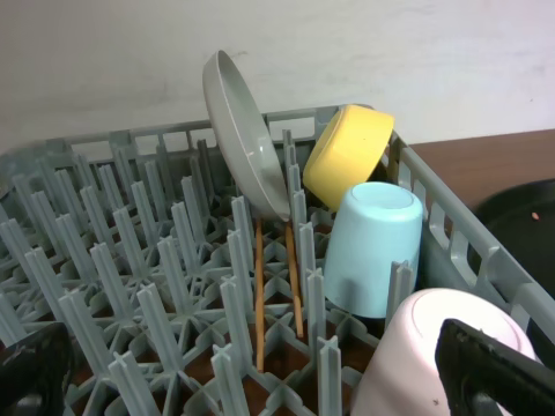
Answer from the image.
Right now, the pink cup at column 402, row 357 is 10 cm from the gripper tips.
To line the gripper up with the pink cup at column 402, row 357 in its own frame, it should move 6 cm right and 6 cm down.
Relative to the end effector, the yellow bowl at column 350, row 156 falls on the right.
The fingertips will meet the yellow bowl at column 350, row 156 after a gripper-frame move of 9 cm right, 4 cm down and 27 cm forward.
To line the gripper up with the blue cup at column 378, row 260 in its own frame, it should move 8 cm right and 7 cm down.
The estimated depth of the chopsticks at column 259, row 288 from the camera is 32 cm.
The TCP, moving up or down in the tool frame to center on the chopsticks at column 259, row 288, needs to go 13 cm down.
